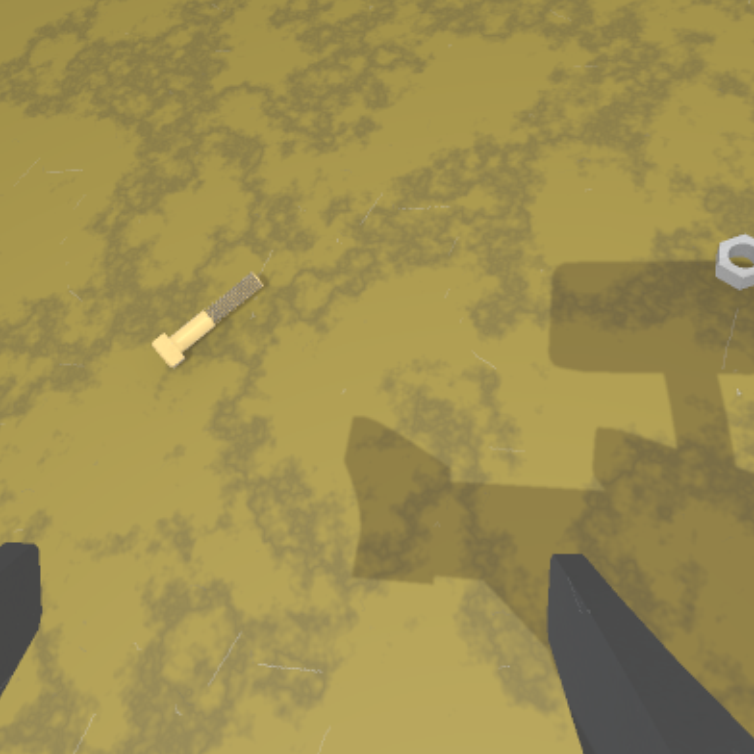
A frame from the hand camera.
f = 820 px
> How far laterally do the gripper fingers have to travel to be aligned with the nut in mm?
147 millimetres to the right
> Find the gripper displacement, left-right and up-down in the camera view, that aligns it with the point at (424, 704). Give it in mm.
28 millimetres to the right, 97 millimetres down
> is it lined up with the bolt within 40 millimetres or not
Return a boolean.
false
